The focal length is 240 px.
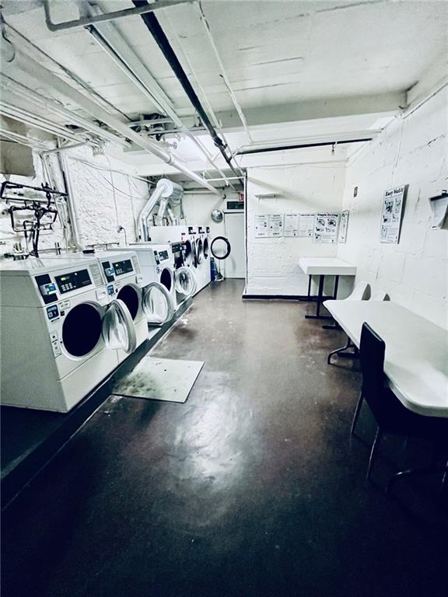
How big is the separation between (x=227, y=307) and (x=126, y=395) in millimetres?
2726

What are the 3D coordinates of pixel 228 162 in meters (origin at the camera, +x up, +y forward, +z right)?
(2.04, 3.53, 0.06)

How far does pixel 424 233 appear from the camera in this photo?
2.01m

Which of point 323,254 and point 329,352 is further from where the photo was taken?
point 323,254

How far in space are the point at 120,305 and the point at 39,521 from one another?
4.43 feet

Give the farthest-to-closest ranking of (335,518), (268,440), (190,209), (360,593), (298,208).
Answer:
1. (190,209)
2. (298,208)
3. (268,440)
4. (335,518)
5. (360,593)

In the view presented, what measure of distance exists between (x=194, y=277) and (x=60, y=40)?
9.99 feet

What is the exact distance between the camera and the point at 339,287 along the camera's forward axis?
4453mm

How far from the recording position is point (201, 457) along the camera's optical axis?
160 cm

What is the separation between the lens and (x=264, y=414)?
1.96 meters

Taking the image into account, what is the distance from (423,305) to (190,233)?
4.02 m

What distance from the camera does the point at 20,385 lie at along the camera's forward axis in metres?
1.72

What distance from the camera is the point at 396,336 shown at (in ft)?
5.11

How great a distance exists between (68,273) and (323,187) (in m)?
4.36

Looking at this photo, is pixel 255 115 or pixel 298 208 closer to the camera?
pixel 255 115

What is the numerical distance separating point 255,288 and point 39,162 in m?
3.94

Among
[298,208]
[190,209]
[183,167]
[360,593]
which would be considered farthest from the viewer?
[190,209]

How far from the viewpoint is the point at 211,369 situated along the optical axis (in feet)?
8.51

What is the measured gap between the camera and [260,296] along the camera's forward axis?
5105 millimetres

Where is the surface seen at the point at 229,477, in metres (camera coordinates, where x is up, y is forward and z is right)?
(-1.11, 1.46, 0.03)

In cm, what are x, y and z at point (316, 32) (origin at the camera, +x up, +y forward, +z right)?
(178, 157, 62)

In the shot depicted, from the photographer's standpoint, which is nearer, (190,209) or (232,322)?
(232,322)

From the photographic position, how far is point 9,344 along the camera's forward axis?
5.37ft
